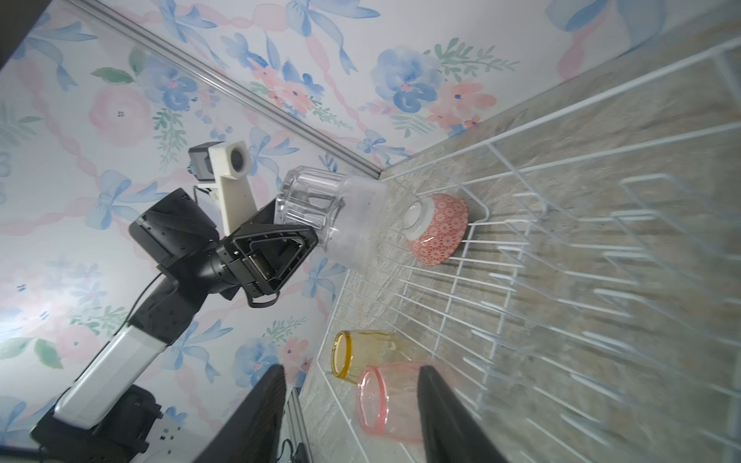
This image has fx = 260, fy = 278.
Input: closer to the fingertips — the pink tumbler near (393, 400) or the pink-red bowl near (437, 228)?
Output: The pink tumbler.
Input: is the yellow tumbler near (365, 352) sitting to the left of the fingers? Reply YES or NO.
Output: NO.
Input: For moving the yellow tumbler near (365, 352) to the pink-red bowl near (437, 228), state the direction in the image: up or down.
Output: Up.
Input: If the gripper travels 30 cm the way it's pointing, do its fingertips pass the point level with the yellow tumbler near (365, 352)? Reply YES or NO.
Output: YES.
